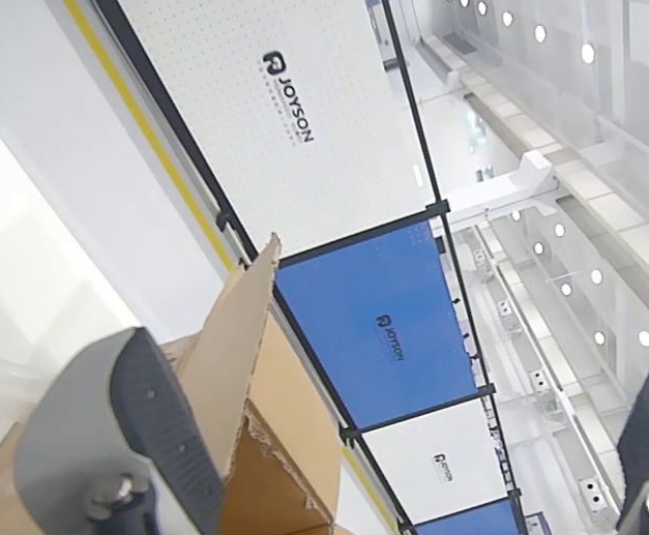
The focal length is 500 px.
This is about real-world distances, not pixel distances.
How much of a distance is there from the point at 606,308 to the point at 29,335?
11.06 meters

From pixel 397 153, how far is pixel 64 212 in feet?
4.83

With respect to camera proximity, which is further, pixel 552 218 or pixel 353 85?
pixel 552 218

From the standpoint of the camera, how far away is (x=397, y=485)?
3.90m

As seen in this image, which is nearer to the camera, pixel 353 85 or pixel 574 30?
pixel 353 85

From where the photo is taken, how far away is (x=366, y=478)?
12.210ft

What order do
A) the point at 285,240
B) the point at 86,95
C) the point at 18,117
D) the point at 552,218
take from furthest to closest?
the point at 552,218 > the point at 285,240 > the point at 86,95 > the point at 18,117

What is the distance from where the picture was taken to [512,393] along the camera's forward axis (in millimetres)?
8937

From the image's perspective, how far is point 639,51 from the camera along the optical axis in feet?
28.89

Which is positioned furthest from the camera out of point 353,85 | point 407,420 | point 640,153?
point 640,153

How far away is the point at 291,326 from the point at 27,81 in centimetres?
176.3

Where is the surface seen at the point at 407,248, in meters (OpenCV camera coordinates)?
(0.461, -0.105, 2.772)

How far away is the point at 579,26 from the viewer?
1005.6 cm

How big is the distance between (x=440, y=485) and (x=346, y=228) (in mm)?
2518

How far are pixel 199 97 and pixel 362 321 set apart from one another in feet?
4.81

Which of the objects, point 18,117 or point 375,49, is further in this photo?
point 375,49

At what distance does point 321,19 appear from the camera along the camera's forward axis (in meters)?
2.22

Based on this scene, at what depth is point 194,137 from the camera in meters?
2.48

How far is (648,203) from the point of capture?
9260mm

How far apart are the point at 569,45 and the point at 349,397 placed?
10378 millimetres

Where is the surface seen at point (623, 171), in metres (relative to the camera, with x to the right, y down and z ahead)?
(6.086, -2.041, 9.682)

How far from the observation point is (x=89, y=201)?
181.8 cm

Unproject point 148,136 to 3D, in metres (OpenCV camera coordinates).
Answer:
(-0.751, -0.558, 2.354)
